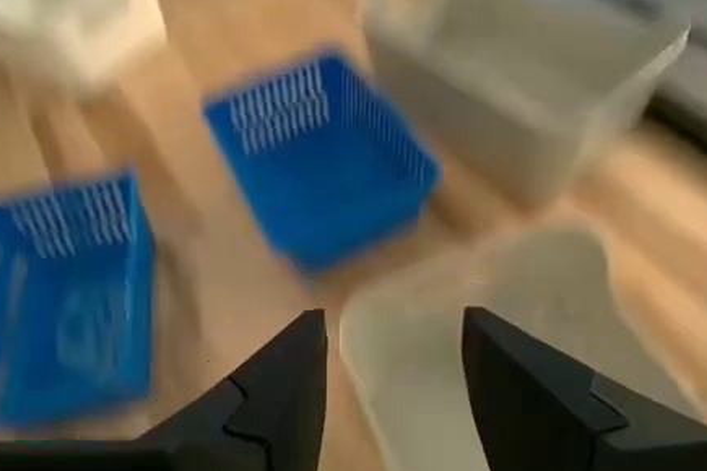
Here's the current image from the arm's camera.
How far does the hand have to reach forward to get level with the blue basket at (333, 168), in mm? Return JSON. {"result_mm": 299}
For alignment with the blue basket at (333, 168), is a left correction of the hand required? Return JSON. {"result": true}
